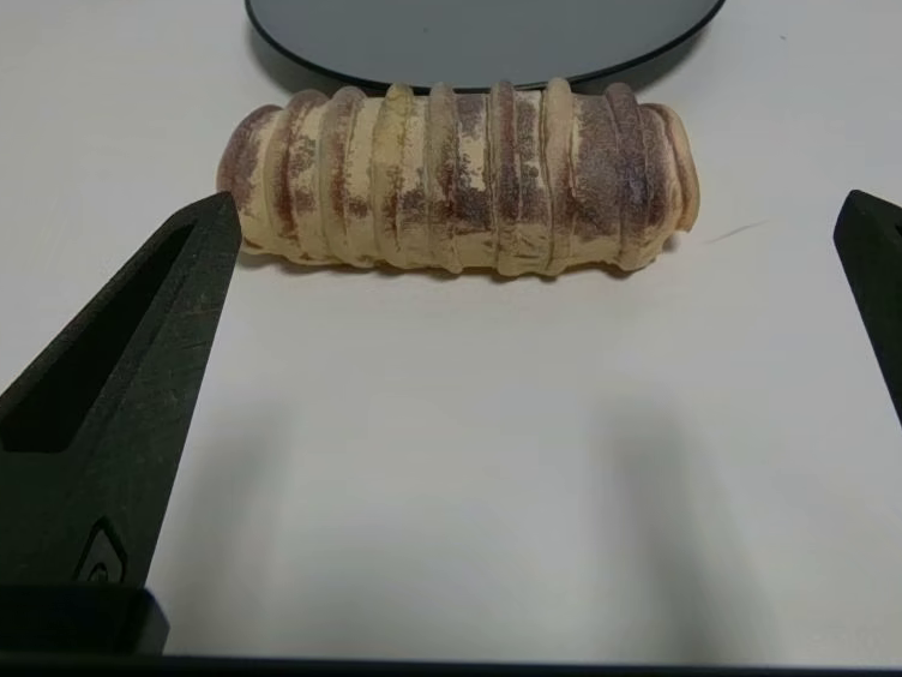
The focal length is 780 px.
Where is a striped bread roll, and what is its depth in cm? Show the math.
Position in the image: (517, 183)
Opposite edges: (218, 188), (694, 173)
Span in pixels = √((694 - 218)² + (188 - 173)²) = 476 px
Real span ≈ 15.0 cm
Depth = focal length · real span / span in pixels = 780 · 15.0 / 476 = 24.6 cm
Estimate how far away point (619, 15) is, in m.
0.355
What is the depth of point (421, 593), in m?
0.182
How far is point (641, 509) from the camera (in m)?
0.194
